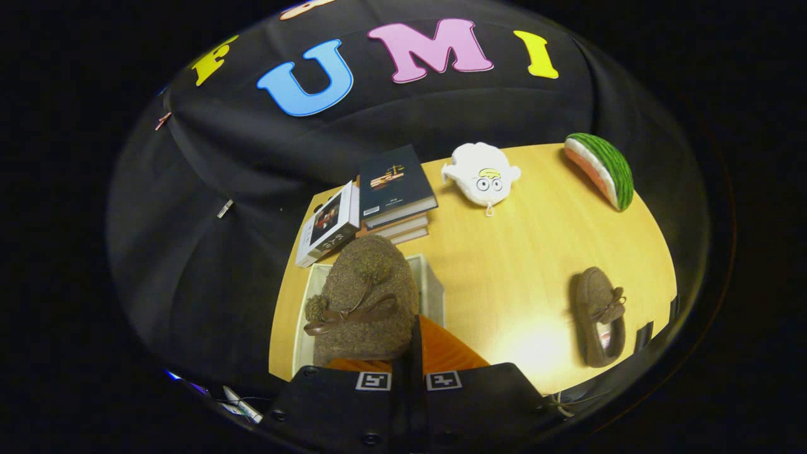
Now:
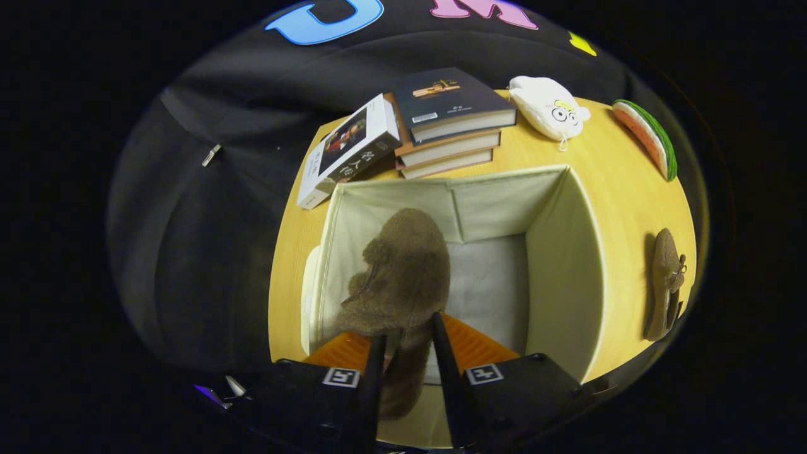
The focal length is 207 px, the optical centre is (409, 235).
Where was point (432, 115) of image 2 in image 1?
[376, 209]
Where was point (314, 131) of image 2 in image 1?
[309, 199]
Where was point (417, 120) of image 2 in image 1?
[366, 213]
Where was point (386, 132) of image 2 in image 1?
[347, 222]
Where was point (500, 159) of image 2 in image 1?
[436, 231]
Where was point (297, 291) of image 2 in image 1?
[294, 325]
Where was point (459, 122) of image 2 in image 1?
[395, 211]
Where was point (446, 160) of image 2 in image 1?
[392, 237]
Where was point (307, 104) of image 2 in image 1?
[303, 175]
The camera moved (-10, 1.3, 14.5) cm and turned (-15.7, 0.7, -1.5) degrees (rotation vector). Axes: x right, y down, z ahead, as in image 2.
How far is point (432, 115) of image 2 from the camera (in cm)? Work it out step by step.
In image 1: (376, 209)
Lens distortion: too large to triangulate
Estimated depth ≈ 23.5 cm
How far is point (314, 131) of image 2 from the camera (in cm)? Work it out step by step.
In image 1: (309, 199)
Lens distortion: too large to triangulate
Estimated depth ≈ 57.5 cm
